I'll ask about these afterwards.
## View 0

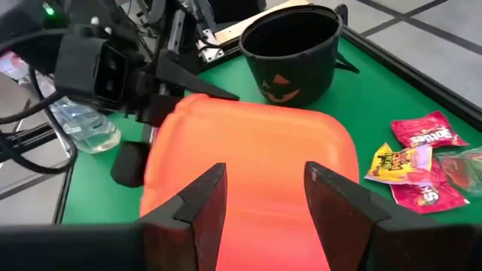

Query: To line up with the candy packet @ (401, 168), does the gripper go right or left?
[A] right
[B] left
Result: [A]
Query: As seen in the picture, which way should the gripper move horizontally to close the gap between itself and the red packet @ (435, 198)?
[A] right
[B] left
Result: [A]
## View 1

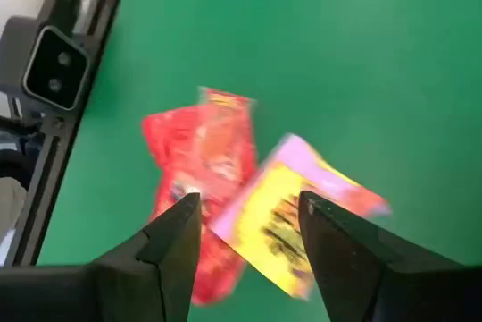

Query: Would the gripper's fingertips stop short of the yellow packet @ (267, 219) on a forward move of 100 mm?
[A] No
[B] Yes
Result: [A]
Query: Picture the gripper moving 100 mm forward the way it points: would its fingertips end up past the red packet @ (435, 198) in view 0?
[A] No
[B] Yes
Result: [A]
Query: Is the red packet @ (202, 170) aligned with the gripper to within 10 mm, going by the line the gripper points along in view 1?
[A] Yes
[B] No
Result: [B]
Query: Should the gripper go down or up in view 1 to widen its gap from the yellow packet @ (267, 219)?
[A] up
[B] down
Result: [A]
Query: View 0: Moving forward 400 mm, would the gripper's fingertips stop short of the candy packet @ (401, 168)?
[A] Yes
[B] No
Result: [B]
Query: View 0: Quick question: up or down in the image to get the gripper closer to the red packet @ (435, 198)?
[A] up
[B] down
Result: [B]
